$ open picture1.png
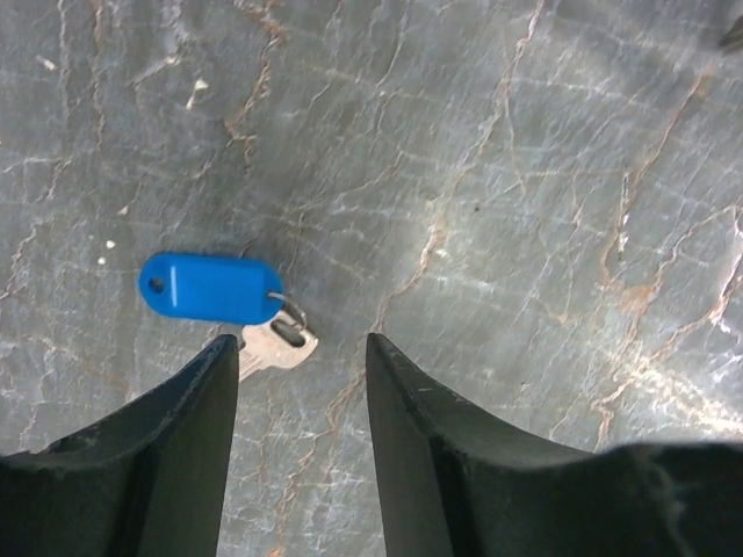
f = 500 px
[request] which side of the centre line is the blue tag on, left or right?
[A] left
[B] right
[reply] A
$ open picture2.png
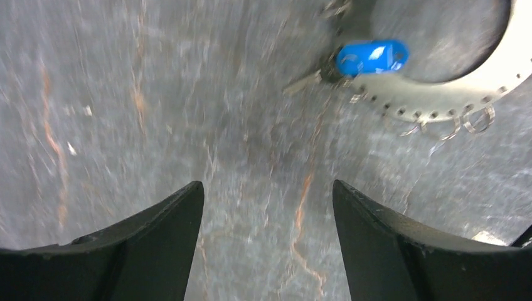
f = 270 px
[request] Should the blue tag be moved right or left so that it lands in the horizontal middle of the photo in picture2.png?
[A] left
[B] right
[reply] A
